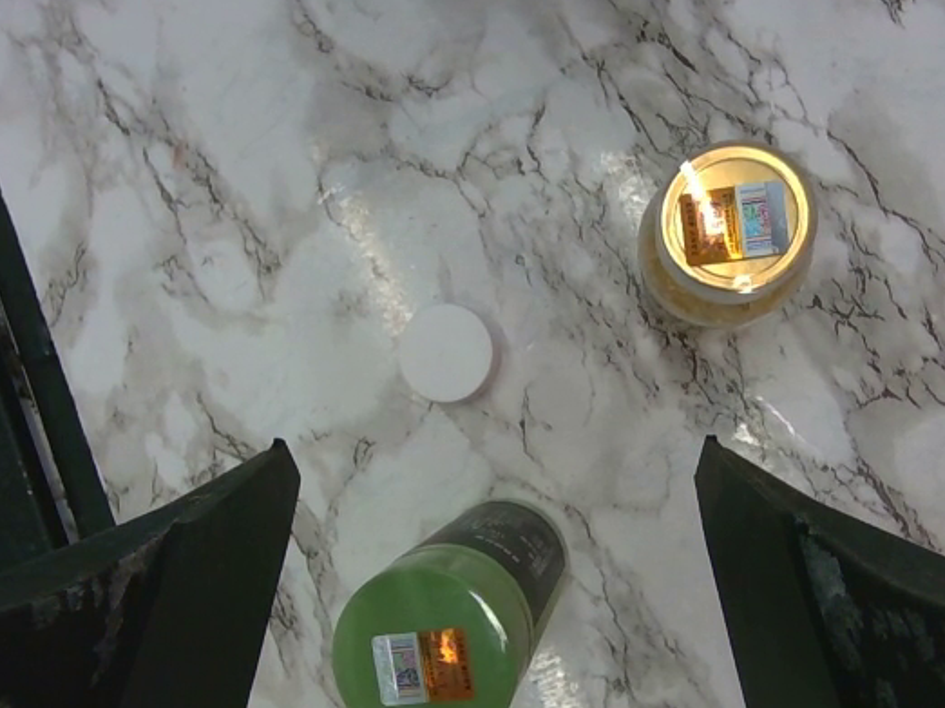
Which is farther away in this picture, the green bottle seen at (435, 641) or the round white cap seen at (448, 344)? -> round white cap
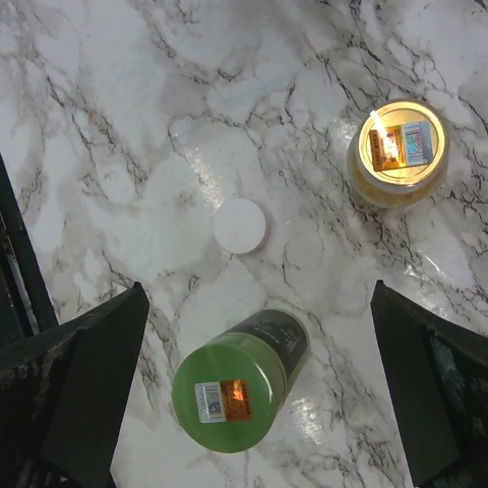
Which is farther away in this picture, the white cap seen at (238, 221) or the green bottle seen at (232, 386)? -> white cap
